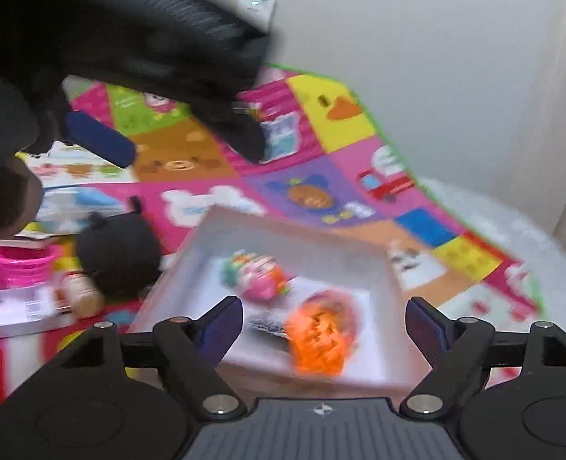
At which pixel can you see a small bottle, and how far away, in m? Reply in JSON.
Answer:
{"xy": [81, 294], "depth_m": 0.254}

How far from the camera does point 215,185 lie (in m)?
0.568

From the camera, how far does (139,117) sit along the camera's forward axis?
67.6cm

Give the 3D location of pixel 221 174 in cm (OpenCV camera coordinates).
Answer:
(-11.2, -9.9, 61.4)

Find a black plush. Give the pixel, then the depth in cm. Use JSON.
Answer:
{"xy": [118, 252], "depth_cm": 27.7}

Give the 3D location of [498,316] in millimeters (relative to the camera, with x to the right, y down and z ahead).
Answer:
(283, 119, 385)

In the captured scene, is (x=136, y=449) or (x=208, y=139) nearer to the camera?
(x=136, y=449)

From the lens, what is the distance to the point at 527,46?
0.893m

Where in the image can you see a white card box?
[16, 311]

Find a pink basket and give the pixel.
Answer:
(25, 267)

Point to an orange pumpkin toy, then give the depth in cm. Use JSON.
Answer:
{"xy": [318, 343], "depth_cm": 25.5}

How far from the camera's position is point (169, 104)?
69.6 cm

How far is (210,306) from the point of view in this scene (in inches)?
12.46

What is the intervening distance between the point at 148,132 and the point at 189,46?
2.131 ft

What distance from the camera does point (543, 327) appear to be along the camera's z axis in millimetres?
75

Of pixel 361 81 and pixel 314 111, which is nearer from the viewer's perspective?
pixel 314 111

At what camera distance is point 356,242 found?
363 millimetres

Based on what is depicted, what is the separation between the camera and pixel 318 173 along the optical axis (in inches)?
26.48

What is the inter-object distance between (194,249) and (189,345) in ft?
0.795

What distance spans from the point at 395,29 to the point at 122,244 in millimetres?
1122

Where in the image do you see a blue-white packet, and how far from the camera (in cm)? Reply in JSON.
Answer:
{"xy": [77, 205], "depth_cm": 32.9}

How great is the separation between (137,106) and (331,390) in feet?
2.329

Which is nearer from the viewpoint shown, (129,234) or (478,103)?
(129,234)
